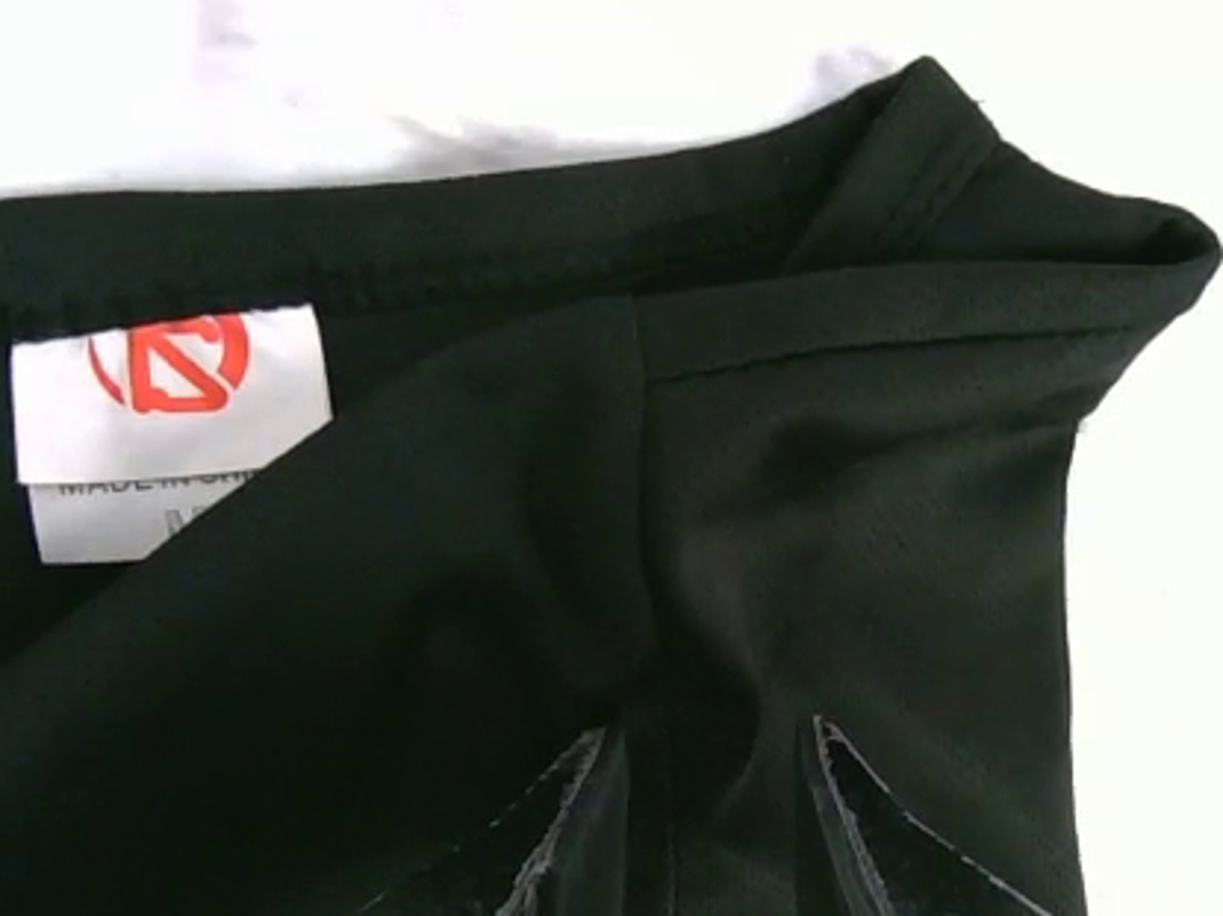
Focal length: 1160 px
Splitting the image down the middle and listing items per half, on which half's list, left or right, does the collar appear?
right
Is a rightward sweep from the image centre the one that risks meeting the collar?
yes
